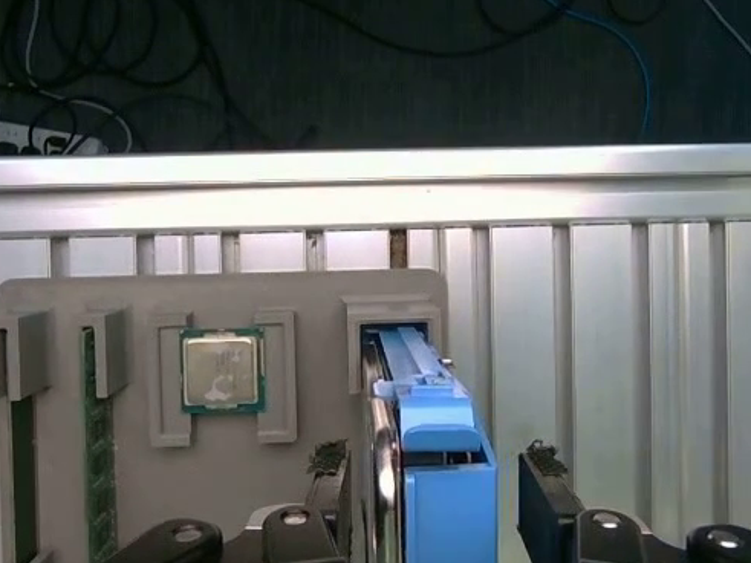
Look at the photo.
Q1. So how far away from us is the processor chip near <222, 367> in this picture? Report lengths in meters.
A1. The camera is 0.265 m from the processor chip near <222, 367>.

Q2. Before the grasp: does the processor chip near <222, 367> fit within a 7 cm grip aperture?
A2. yes

